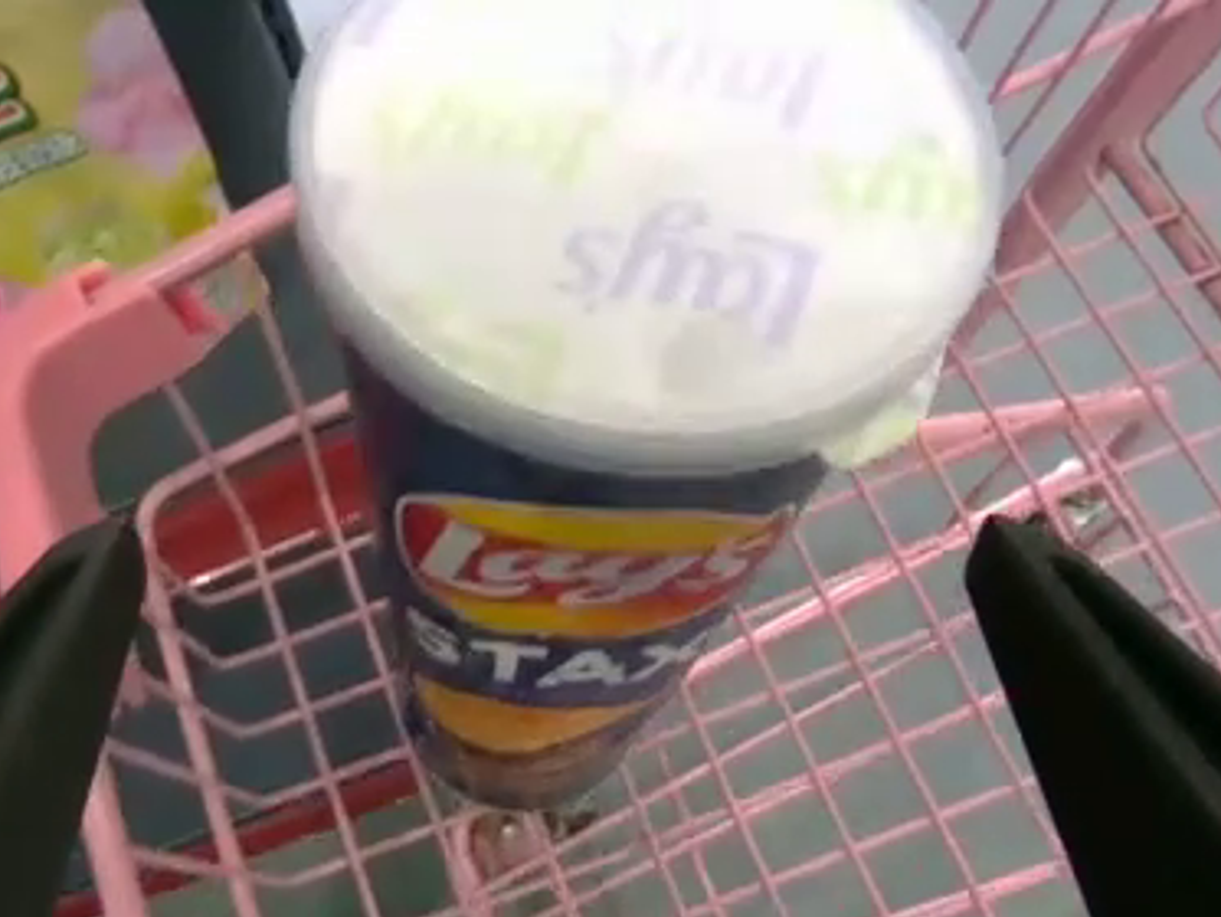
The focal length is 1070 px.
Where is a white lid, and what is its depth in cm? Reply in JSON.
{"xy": [649, 198], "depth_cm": 9.0}
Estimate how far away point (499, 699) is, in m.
0.18
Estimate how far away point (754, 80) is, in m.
0.09
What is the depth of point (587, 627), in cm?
13.7
